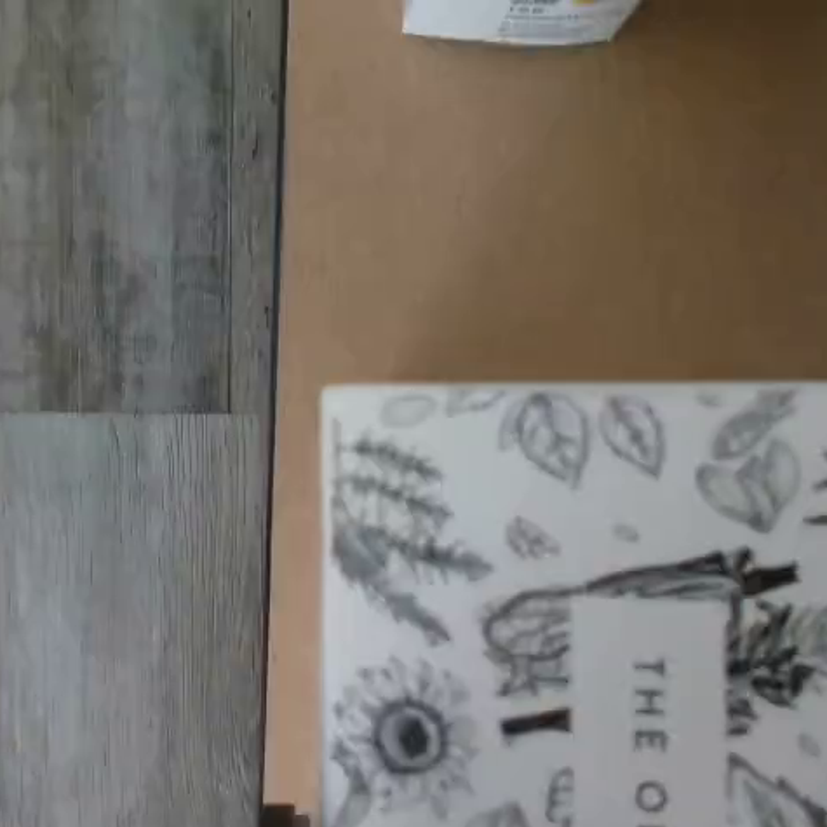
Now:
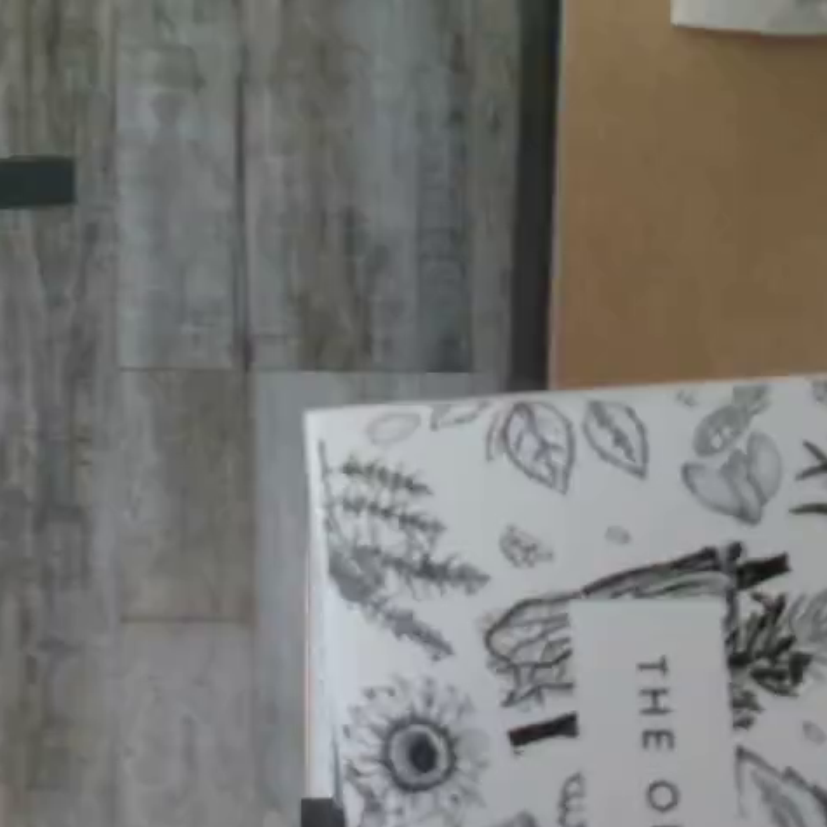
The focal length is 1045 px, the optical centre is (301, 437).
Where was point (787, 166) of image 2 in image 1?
[526, 184]
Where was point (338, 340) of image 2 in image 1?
[85, 377]
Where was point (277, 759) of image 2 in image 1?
out of view
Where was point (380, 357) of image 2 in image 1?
[131, 397]
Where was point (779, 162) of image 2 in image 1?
[517, 180]
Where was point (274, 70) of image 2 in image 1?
[16, 83]
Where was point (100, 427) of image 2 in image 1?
out of view
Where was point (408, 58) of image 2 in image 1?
[163, 75]
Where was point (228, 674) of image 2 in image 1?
out of view
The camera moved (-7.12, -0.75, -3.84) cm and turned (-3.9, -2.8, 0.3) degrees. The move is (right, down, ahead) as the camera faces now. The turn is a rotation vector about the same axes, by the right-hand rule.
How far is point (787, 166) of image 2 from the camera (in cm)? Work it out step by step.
In image 1: (526, 184)
Lens distortion: small
Without the rotation = (526, 184) rotated by (3.9, 2.8, -0.3) degrees = (583, 102)
Disparity in x = 583 - 787 = -204 px
Pixels from centre = 583 - 301 = 282 px
Depth = (focal length * move right - pixels from centre * move ahead) / disparity = (1045 * (-7.12) - 282 * (-3.84)) / (-204) = (-7440.4 - (-1082.88)) / (-204) = -6357.52 / (-204) = 31.2 cm
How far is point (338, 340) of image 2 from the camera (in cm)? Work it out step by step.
In image 1: (85, 377)
Lens distortion: small
Without the rotation = (85, 377) rotated by (3.9, 2.8, -0.3) degrees = (136, 307)
Disparity in x = 136 - 338 = -202 px
Pixels from centre = 136 - 301 = -165 px
Depth = (focal length * move right - pixels from centre * move ahead) / disparity = (1045 * (-7.12) - (-165) * (-3.84)) / (-202) = (-7440.4 - 633.6) / (-202) = -8074 / (-202) = 40.0 cm
